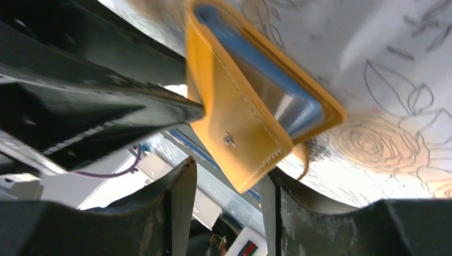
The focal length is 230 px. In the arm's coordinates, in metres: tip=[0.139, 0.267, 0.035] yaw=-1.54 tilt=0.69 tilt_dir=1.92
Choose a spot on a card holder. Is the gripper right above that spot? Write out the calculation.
Card holder: at (248, 132)
Spot straight below the gripper: (226, 159)
Gap right in the picture: about 0.013 m
Gap up in the picture: about 0.050 m
Picture right, in the arm's axes = (cos(yaw), sin(yaw)) = (cos(-1.54), sin(-1.54)) = (0.031, -1.000)
Picture up, in the arm's axes = (-sin(yaw), cos(yaw)) = (1.000, 0.031)
Move = gap right * picture right + gap up * picture up = 0.013 * (0.031, -1.000) + 0.050 * (1.000, 0.031) = (0.050, -0.011) m
Goal = tip + move = (0.139, 0.267) + (0.050, -0.011) = (0.189, 0.256) m
Length of the move = sqrt(0.050^2 + (-0.011)^2) = 0.051 m
Lined up (within 0.02 m)? 0.051 >= 0.02, so no
